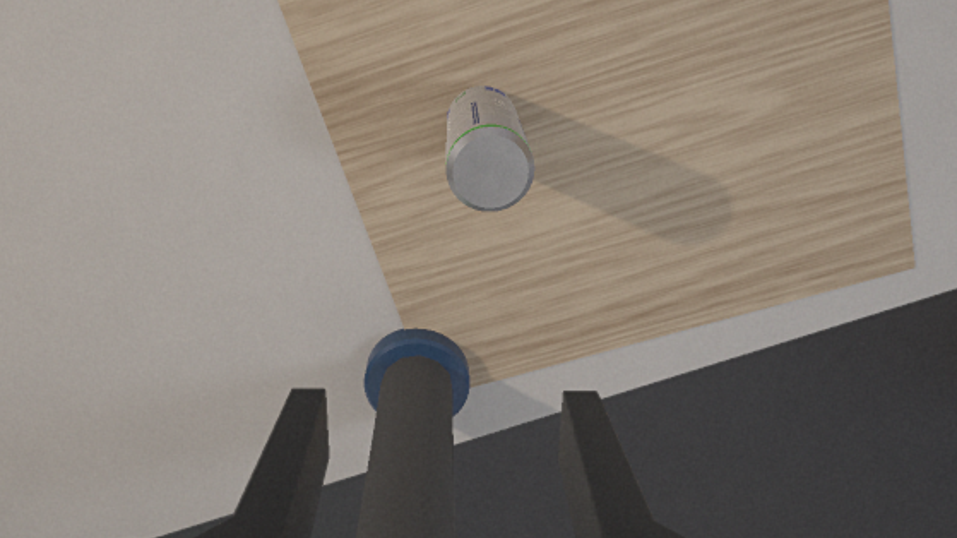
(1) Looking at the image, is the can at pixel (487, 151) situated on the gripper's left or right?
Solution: Right
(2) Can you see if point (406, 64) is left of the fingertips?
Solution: Yep
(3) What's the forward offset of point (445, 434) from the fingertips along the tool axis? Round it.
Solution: 33cm
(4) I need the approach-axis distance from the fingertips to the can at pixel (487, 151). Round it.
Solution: 30cm
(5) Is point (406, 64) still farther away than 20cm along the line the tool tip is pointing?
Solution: Yep
